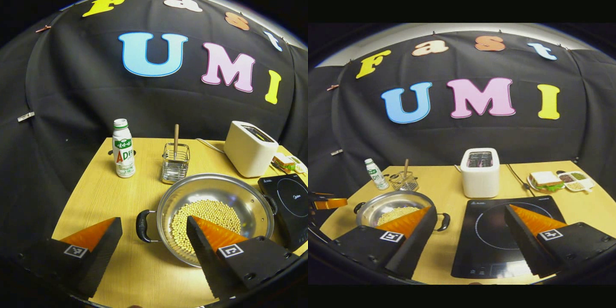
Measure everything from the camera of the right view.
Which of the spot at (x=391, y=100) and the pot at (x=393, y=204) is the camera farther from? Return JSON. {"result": "spot at (x=391, y=100)"}
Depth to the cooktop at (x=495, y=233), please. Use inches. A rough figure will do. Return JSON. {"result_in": 10}
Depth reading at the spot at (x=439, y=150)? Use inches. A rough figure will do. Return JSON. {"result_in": 32}
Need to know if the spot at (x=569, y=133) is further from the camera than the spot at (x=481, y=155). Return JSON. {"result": true}
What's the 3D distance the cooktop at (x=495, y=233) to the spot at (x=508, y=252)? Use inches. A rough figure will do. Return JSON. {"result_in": 3}
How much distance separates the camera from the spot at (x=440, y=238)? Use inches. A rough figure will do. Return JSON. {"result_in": 11}
